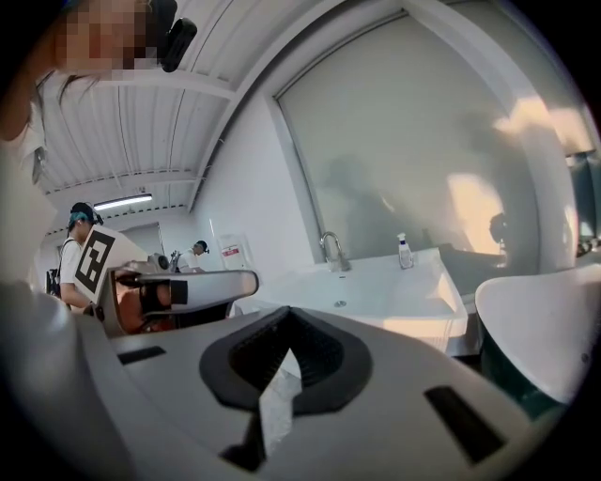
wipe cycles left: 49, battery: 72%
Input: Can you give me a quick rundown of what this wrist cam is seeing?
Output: It's a fisheye view of a bright room with a ribbed white ceiling, a basin with a curved faucet, and a large frosted panel behind it. A few people are around on the left, one of them next to a black-and-white marker board. The gripper body fills the bottom of the frame.
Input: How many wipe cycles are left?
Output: 49 wipe cycles
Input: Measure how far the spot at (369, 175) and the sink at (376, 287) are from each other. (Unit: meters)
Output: Roughly 0.649 metres in a straight line.
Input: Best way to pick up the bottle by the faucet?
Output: Grip it upright around the body, gently.
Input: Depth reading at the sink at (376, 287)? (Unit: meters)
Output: It's about 0.533 metres away.
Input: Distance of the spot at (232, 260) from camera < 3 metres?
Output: Yes
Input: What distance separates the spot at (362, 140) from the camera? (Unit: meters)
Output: Close to 0.735 metres.
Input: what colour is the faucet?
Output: The faucet is silver.
